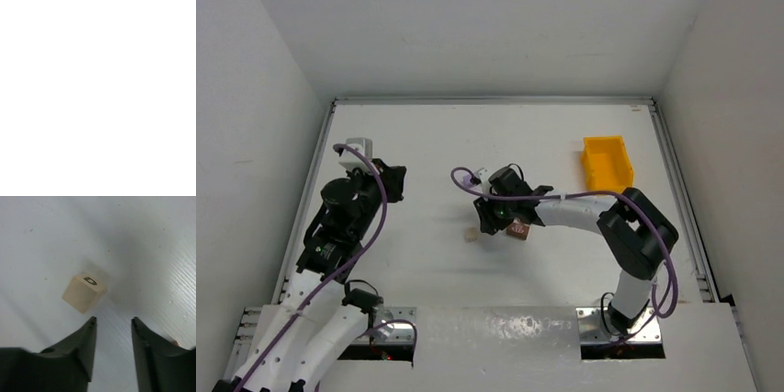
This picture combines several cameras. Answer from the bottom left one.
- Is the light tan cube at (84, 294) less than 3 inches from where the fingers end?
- yes
